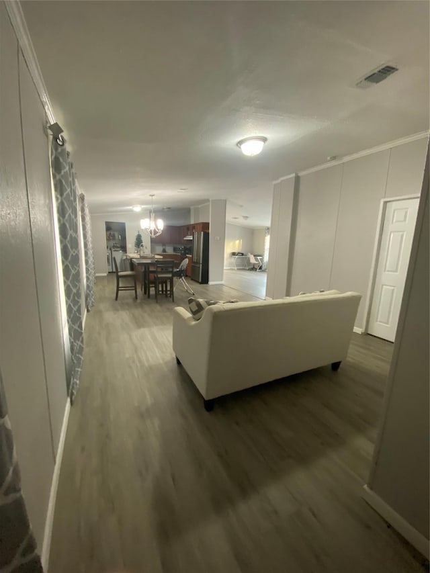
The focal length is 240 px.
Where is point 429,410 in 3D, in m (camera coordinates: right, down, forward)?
(0.92, 0.53, 1.03)

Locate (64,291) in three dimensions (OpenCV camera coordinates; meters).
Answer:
(-1.34, 0.04, 2.14)

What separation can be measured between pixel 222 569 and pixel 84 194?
582 centimetres

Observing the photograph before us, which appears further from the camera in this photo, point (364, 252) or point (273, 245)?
point (273, 245)

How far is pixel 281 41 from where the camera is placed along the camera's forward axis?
134 centimetres

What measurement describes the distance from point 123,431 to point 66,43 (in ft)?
7.95

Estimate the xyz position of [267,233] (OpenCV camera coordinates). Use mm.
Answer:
(2503, -2552, 11555)

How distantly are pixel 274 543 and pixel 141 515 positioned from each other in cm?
66

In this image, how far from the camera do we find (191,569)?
3.35 ft

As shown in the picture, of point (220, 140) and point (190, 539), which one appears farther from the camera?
point (220, 140)

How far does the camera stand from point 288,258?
4758 millimetres

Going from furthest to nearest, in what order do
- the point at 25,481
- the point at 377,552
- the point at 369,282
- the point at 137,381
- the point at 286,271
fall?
the point at 286,271 > the point at 369,282 > the point at 137,381 > the point at 377,552 > the point at 25,481

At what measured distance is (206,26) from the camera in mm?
1238

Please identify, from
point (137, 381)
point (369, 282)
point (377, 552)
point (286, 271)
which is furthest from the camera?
point (286, 271)

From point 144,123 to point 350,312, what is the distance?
2663mm

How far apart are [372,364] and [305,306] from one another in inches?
55.9

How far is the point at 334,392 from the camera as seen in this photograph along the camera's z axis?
7.26ft

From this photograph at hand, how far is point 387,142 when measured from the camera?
3.02 metres

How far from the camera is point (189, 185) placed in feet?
16.2

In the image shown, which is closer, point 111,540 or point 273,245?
point 111,540

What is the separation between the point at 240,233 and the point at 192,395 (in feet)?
34.9

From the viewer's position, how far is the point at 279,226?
16.2ft

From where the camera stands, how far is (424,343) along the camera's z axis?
3.40ft
